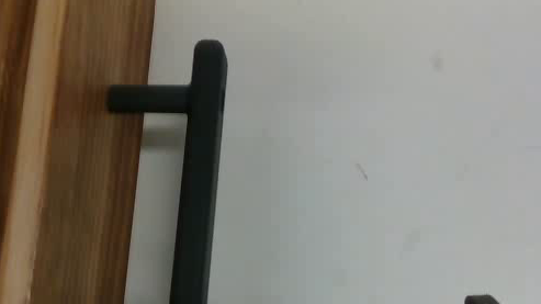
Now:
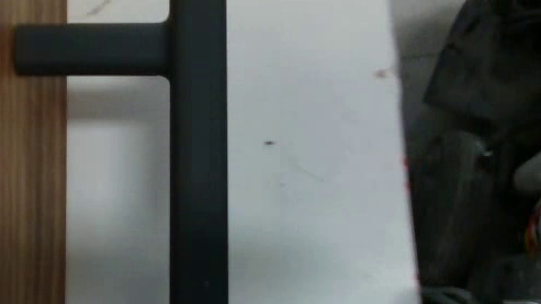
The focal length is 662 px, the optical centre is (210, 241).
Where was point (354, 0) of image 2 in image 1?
out of view
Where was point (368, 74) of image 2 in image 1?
out of view
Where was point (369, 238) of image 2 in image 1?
out of view
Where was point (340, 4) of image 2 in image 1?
out of view
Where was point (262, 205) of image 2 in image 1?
out of view
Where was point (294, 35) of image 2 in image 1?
out of view
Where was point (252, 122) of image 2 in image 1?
out of view
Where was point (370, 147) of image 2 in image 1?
out of view
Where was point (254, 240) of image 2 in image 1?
out of view
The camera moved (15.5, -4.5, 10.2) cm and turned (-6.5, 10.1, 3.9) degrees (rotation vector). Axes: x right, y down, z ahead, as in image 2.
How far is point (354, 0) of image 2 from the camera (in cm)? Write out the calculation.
In image 1: out of view, so can't triangulate
Depth ≈ 23.5 cm
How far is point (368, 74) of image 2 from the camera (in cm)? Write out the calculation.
In image 1: out of view, so can't triangulate
Depth ≈ 23.2 cm
